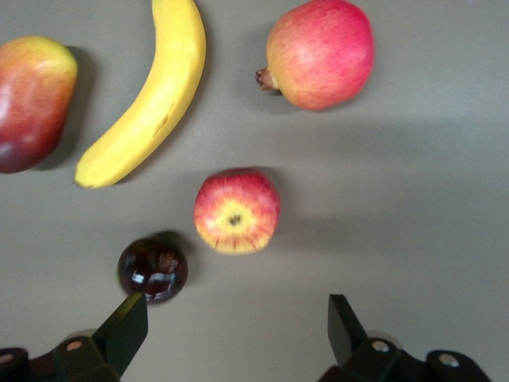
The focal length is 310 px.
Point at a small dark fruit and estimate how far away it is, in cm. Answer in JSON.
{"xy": [153, 264], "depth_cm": 25.9}
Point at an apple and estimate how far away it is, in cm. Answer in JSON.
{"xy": [235, 216], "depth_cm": 23.0}
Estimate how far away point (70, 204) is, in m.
0.301
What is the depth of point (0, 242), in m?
0.312
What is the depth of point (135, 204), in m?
0.299
